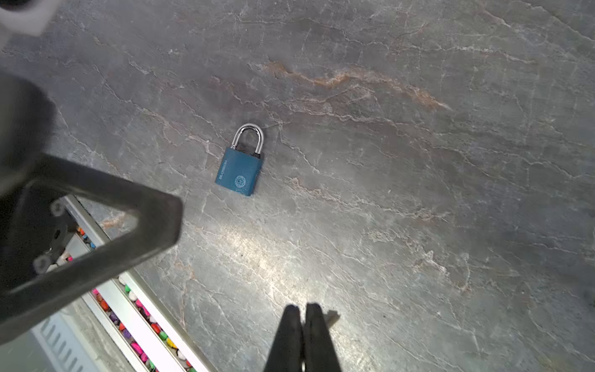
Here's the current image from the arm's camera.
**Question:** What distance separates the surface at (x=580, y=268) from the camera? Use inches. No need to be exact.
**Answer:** 8 inches.

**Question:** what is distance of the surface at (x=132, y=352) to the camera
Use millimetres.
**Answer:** 306 millimetres.

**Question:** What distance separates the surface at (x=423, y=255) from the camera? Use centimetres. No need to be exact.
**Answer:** 23 centimetres.

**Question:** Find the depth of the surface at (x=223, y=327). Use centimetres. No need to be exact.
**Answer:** 28 centimetres.

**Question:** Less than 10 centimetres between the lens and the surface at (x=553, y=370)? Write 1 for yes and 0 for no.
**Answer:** 0

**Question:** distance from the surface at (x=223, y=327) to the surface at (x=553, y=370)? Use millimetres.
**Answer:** 257 millimetres.

